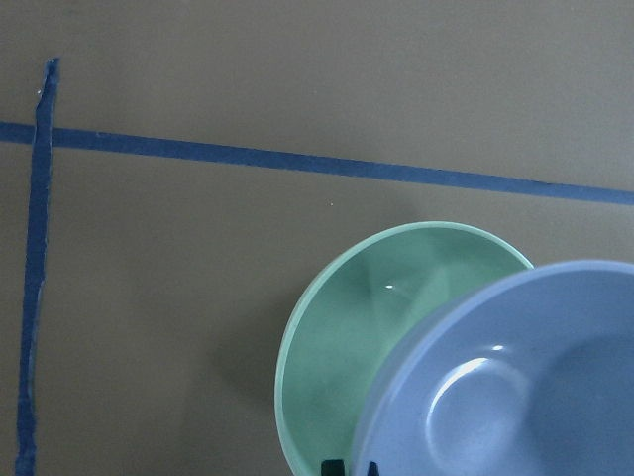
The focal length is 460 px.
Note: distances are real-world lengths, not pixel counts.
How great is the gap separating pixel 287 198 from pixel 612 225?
226 mm

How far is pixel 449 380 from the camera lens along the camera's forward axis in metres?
0.201

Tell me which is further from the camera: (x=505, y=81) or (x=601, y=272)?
(x=505, y=81)

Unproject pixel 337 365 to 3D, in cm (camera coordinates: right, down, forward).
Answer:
(1.1, 6.8, 24.9)

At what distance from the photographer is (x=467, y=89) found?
0.285 metres

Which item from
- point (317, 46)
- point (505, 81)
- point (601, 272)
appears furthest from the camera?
point (505, 81)

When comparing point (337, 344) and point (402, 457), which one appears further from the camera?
point (337, 344)

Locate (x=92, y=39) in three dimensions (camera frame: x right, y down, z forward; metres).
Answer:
(-0.116, -0.104, 0.236)

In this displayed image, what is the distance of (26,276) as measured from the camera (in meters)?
0.232

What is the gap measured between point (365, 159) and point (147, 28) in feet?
0.450

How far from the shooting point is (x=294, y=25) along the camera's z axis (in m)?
0.259

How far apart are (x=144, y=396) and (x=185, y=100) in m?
0.160

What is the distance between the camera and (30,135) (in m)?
0.231

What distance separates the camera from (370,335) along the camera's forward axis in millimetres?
255

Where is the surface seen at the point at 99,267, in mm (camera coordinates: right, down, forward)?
(-113, 14, 240)

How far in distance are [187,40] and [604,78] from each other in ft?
0.888

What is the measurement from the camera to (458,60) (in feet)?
0.927

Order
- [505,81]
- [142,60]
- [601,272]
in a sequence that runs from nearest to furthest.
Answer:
[601,272]
[142,60]
[505,81]

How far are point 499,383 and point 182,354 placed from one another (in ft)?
0.528

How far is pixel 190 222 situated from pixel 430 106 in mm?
158

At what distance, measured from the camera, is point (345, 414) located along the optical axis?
0.248 m

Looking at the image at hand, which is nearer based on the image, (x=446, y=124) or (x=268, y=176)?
(x=268, y=176)

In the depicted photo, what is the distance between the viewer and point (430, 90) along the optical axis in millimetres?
279
